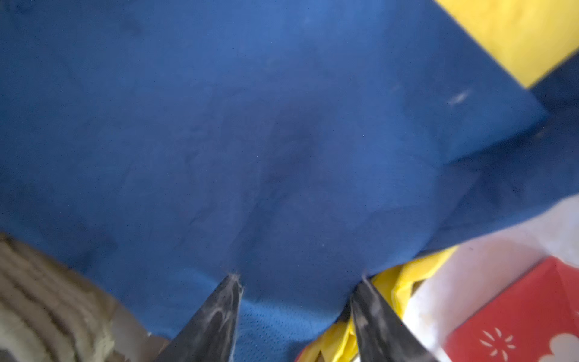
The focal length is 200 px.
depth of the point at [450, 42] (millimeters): 77
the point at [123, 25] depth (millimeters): 80
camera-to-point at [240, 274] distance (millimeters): 92
